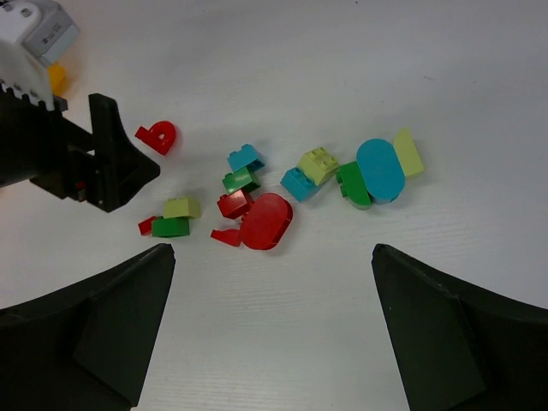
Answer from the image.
To avoid the light blue brick @ (248, 157), the gripper should sidestep right.
As seen in the photo, from the green brick @ (242, 179) the gripper is off to the right.
Relative to the gripper, the yellow-green brick @ (318, 164) is on the right.
